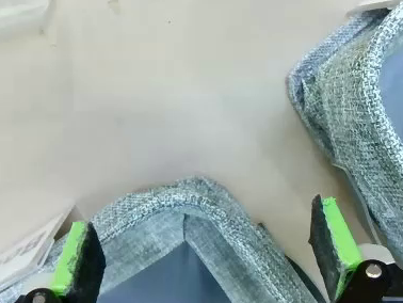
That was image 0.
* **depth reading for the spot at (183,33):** 25.4 cm
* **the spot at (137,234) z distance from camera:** 24.7 cm
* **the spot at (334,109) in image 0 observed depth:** 16.9 cm
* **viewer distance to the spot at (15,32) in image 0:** 27.0 cm
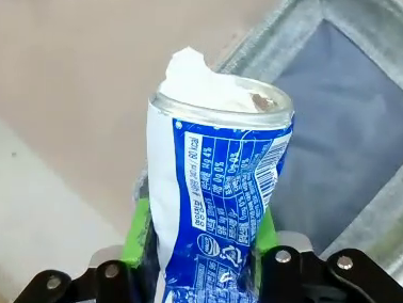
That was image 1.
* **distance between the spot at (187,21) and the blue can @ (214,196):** 30.6 cm
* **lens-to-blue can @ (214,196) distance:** 11.7 cm
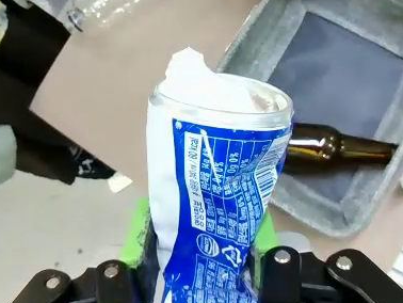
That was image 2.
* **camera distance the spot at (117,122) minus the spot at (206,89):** 44.2 cm
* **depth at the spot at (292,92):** 48.7 cm
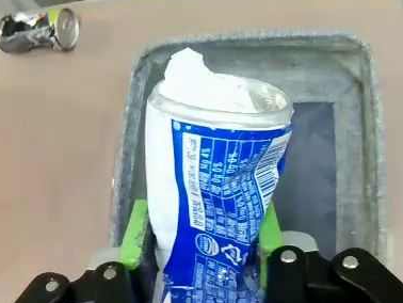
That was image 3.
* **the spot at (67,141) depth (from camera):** 44.3 cm
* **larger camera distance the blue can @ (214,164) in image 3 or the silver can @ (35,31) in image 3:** the silver can
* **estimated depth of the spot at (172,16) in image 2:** 56.7 cm
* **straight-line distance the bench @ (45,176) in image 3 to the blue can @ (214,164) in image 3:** 38.1 cm
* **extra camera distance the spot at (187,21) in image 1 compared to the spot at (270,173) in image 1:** 26.7 cm
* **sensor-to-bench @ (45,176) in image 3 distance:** 44.0 cm
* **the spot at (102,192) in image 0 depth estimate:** 26.1 cm
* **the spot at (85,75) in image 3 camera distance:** 45.7 cm
